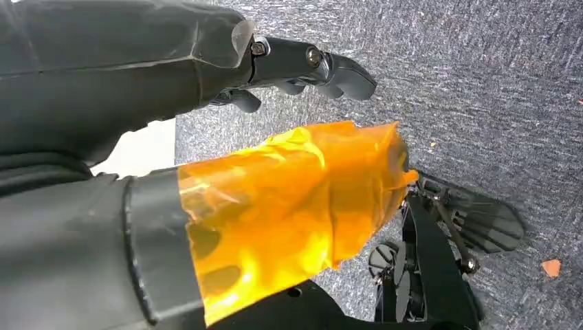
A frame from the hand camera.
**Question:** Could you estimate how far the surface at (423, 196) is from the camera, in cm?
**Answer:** 55.2 cm

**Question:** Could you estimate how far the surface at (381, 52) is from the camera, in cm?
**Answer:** 59.2 cm

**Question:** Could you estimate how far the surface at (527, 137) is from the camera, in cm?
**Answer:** 45.6 cm

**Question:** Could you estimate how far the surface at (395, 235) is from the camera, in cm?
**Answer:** 64.8 cm

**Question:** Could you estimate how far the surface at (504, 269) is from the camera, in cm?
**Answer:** 50.7 cm

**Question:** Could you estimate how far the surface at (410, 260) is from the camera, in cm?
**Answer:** 35.5 cm

